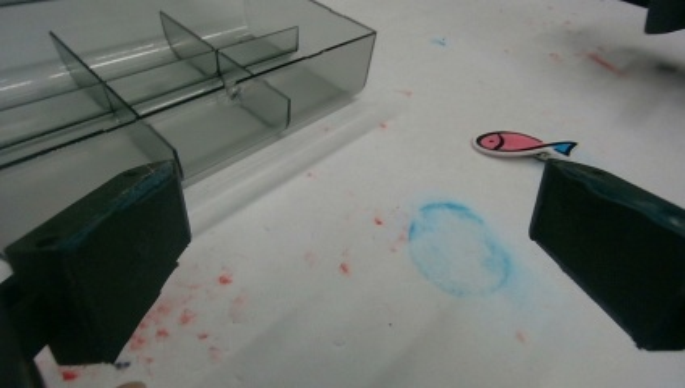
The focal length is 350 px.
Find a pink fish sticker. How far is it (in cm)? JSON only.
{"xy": [500, 143], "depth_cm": 20.4}
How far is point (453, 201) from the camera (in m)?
0.174
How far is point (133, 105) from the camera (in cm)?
18.3
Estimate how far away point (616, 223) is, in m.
0.064
